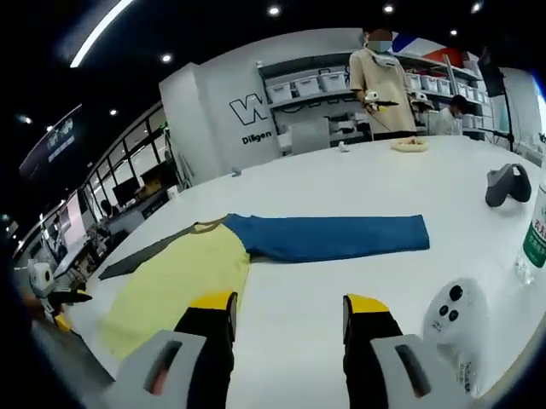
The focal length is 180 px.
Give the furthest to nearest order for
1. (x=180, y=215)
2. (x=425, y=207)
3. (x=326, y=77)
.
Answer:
1. (x=326, y=77)
2. (x=180, y=215)
3. (x=425, y=207)

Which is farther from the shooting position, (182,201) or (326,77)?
(326,77)

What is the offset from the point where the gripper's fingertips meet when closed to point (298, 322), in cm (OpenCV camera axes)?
(0.6, 7.0, 5.2)

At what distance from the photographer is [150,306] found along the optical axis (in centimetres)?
23.4

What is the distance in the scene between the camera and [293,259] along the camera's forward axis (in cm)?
27.6

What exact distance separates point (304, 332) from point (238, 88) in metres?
3.003

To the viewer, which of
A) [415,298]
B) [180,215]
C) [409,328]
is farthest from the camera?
[180,215]

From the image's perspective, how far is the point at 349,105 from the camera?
7.403 ft

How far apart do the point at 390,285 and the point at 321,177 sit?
1.528 feet

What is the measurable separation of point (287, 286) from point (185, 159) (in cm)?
289.9

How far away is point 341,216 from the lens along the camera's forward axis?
0.347 meters

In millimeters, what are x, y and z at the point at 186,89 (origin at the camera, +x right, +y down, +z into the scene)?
(-1487, -1920, 1975)

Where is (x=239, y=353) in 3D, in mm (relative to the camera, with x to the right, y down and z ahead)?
(-50, 158, 154)

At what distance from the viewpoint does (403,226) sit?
0.264 meters

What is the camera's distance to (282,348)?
0.153 m

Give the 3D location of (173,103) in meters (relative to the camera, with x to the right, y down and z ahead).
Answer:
(-1.738, -1.751, 2.066)

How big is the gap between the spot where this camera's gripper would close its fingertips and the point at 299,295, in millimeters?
101

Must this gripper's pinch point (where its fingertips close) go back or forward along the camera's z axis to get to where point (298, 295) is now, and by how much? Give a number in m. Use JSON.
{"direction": "forward", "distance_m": 0.089}

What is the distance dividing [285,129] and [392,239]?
2373 mm

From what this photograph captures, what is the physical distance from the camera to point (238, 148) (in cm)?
268.6

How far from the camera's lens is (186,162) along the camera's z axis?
2480mm

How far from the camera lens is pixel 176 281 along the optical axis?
289mm

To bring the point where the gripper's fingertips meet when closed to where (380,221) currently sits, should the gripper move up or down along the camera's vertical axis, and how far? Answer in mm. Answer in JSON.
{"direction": "up", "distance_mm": 40}

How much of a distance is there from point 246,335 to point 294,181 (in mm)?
524

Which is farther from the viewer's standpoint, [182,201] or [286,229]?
[182,201]

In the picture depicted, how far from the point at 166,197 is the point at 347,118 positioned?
2.959 m

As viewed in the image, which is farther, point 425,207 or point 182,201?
point 182,201
